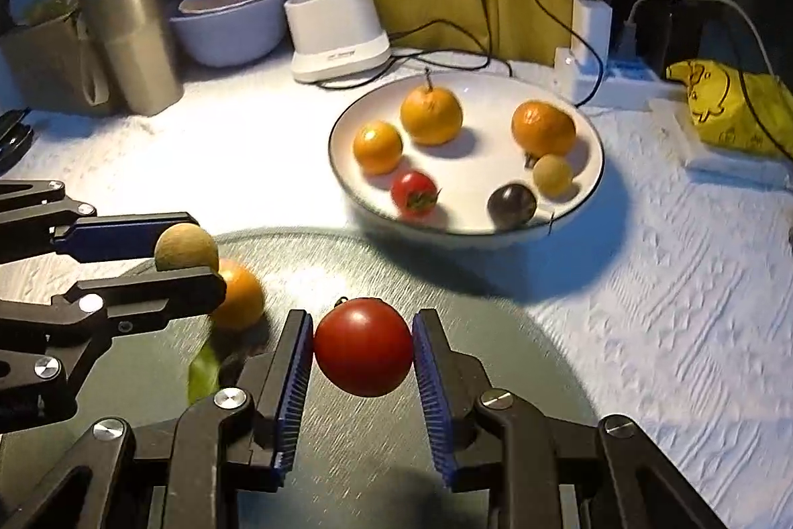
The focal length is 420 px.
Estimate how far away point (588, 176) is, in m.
0.222
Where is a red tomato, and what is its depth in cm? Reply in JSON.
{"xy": [363, 346], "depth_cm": 10.9}
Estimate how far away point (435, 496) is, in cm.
13.0
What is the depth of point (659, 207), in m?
0.218
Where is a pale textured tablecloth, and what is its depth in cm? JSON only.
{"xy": [668, 278], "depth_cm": 18.2}
